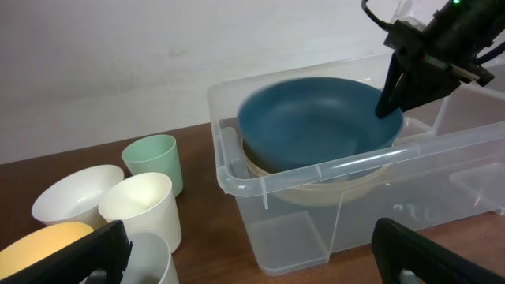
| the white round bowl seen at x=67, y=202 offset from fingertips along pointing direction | 0.244m |
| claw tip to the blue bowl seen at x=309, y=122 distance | 0.288m |
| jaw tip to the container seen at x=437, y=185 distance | 0.236m |
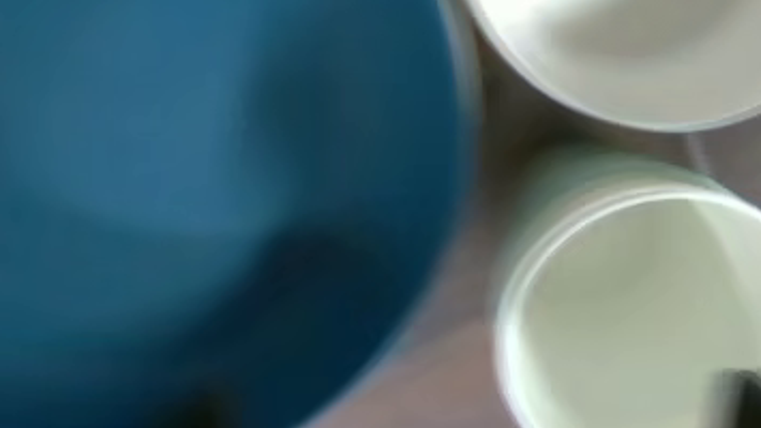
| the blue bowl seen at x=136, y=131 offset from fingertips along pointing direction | 0.138m |
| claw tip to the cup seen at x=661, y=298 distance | 0.160m |
